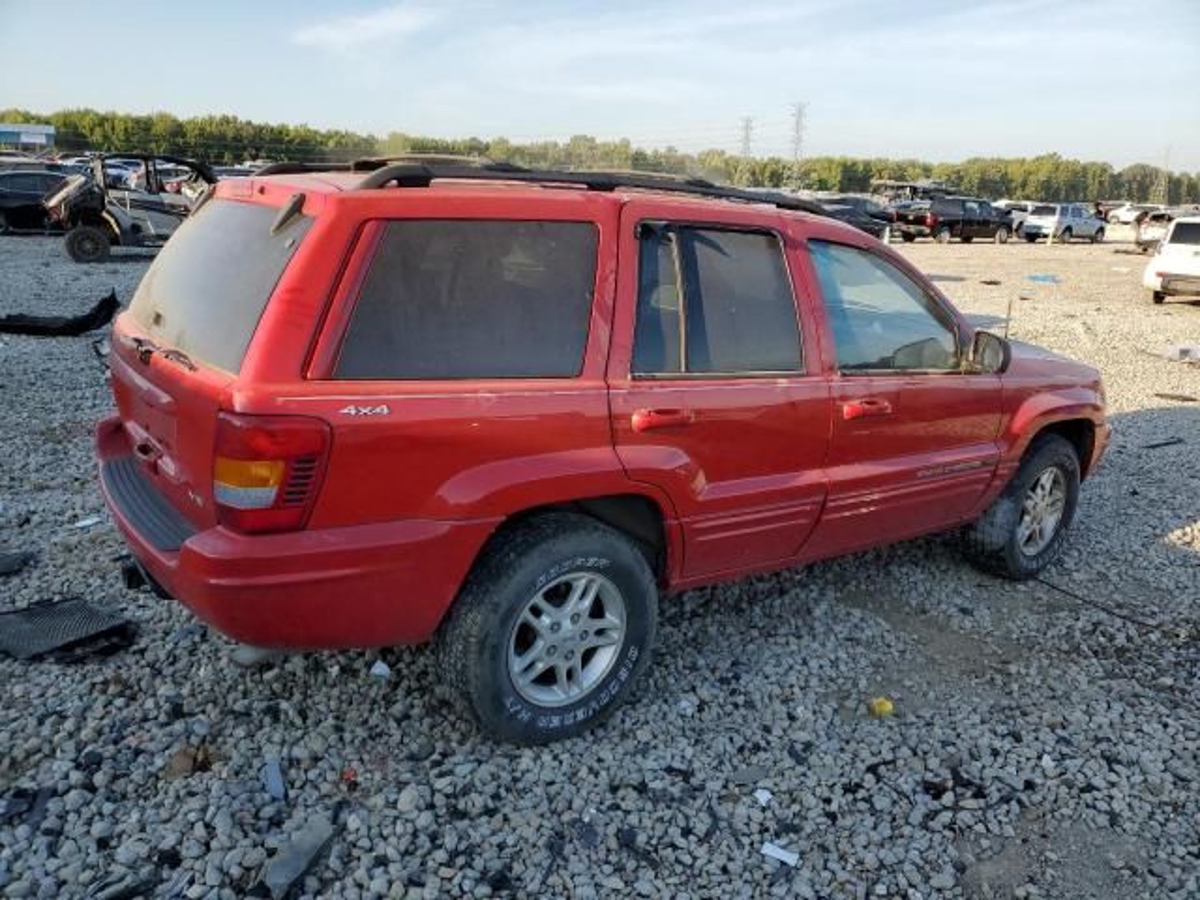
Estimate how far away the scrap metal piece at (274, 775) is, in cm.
292.7
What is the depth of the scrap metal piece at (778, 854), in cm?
278.3
